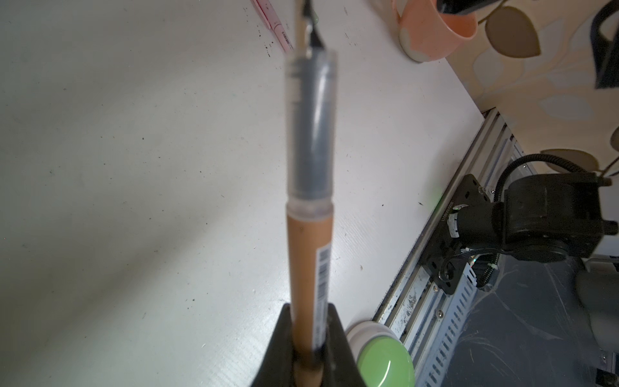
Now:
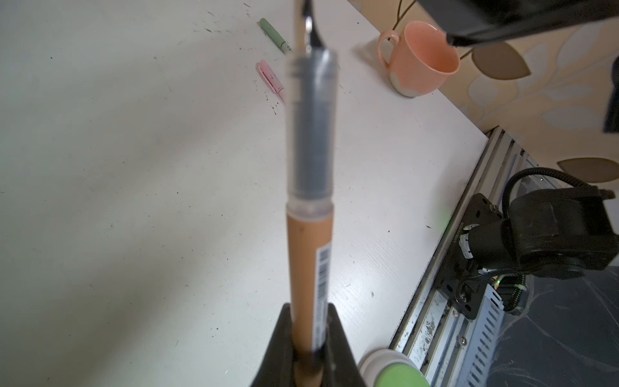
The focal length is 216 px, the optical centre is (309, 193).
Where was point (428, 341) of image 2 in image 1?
[409, 313]
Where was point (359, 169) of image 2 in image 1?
[358, 135]
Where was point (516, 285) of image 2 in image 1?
[490, 264]
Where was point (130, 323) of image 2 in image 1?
[82, 292]
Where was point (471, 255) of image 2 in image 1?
[457, 235]
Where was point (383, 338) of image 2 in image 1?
[368, 310]
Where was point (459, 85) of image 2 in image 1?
[466, 57]
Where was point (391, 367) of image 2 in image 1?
[376, 340]
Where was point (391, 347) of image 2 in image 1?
[374, 319]
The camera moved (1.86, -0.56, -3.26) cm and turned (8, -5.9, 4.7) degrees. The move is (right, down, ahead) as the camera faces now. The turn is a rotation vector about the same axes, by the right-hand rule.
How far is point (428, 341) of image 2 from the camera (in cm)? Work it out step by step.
In image 1: (409, 313)
Lens distortion: small, but non-square pixels can throw off triangulation
Estimated depth ≈ 28.0 cm
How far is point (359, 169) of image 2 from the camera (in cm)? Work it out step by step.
In image 1: (358, 135)
Lens distortion: small
Corrected for the turn = (358, 135) rotated by (-8, 5.9, -4.7) degrees = (377, 161)
Disparity in x = 377 - 359 = 18 px
Pixels from centre = 377 - 309 = 68 px
Depth = (focal length × move right - pixels from centre × move ahead) / disparity = (216 × 1.86 - 68 × (-3.26)) / 18 = (401.76 - (-221.68)) / 18 = 623.44 / 18 = 34.6 cm
